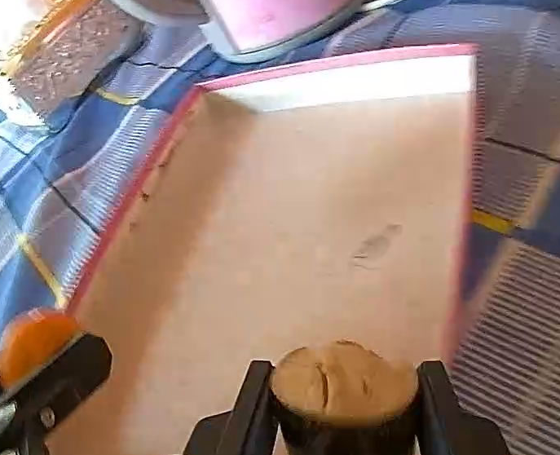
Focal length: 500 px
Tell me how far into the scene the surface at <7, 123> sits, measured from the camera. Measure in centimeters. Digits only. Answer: 60.7
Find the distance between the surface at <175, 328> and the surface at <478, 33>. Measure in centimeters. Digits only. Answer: 23.7
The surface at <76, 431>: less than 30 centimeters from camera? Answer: yes
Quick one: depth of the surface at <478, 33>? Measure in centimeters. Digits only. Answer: 26.6
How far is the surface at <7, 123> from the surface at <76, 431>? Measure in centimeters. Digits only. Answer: 53.1
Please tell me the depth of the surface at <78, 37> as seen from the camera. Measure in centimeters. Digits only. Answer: 48.1
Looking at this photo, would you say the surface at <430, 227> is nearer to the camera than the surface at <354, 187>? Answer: yes
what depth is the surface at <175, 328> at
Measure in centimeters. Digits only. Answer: 23.6
